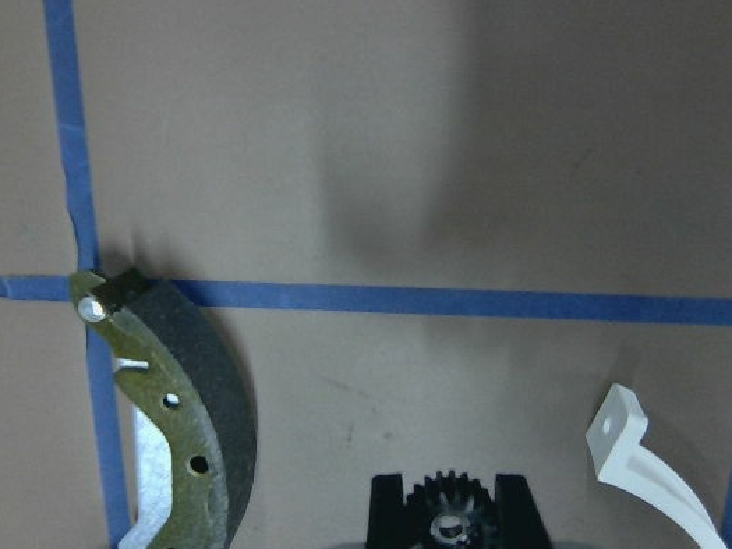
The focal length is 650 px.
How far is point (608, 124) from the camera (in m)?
0.208
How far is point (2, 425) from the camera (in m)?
0.256
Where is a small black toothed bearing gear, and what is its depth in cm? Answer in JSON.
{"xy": [452, 510], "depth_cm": 14.0}
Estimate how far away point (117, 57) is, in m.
0.212
